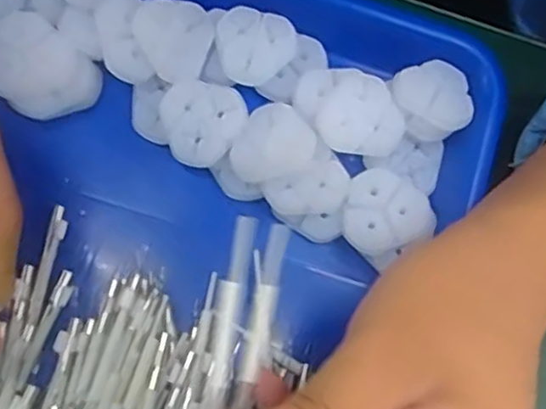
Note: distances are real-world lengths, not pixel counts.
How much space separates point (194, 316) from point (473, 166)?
0.140 m

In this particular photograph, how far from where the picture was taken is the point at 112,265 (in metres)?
0.298

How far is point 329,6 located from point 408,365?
0.693 feet

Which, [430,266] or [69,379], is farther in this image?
[69,379]

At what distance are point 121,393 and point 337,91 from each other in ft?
0.515

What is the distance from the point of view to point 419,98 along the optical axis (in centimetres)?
30.4

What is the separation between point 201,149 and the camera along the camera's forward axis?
29.8 cm

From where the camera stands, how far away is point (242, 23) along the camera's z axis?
31.2 centimetres

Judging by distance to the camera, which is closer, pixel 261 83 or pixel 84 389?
pixel 84 389

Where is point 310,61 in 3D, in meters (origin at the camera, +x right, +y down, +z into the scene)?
(0.018, -0.067, 0.321)

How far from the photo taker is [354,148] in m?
0.295

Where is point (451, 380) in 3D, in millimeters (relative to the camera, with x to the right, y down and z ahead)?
(51, 50, 191)

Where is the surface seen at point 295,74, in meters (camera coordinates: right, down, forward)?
(0.010, -0.060, 0.312)

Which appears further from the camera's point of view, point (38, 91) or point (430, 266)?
point (38, 91)

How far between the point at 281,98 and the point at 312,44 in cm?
3.1

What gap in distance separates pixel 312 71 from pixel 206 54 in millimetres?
49

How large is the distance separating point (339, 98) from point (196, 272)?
0.100m

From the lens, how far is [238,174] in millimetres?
299

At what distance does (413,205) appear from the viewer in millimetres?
292

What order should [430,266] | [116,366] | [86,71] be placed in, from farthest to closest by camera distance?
[86,71] > [116,366] > [430,266]

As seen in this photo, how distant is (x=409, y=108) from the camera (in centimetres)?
30.4

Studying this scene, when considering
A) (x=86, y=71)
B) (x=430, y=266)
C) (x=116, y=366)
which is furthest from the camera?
(x=86, y=71)

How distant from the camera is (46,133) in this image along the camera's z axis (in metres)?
0.306
